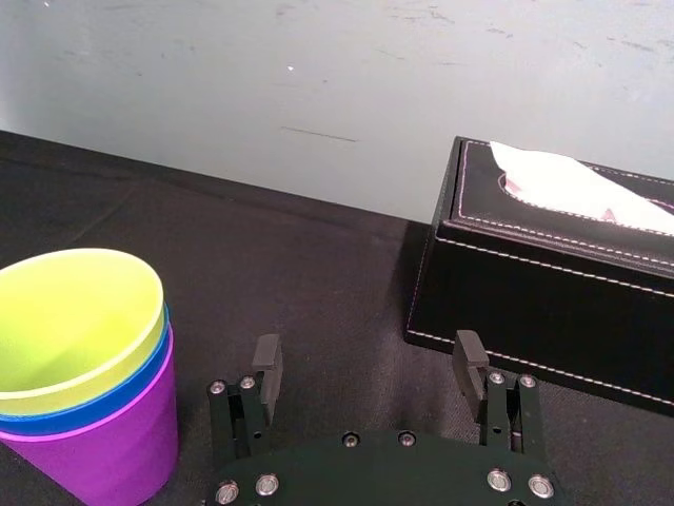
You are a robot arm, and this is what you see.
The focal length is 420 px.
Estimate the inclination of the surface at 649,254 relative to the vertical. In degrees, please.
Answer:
88°
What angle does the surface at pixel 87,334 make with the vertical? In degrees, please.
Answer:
5°
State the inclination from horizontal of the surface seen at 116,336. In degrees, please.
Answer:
85°
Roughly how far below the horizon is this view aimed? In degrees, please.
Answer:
39°
